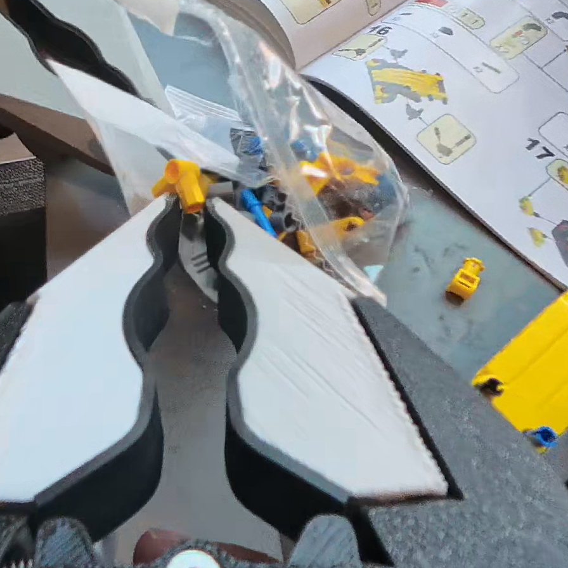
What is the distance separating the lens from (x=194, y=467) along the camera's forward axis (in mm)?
174

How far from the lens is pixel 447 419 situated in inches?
3.16

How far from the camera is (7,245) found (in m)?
0.339

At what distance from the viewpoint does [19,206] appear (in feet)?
3.069

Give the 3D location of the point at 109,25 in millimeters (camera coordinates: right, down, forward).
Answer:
(-65, -95, 174)

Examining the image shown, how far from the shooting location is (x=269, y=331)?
0.091 meters

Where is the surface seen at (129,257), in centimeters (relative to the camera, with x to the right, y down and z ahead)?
(-3.3, -0.6, 10.4)

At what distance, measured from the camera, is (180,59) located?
0.803ft

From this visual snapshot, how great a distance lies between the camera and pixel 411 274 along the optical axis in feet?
0.693

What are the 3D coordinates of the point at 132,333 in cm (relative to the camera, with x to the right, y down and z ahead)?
(-2.7, 0.8, 8.6)

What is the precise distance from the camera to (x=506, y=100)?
242 millimetres

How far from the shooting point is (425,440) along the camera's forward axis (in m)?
0.077
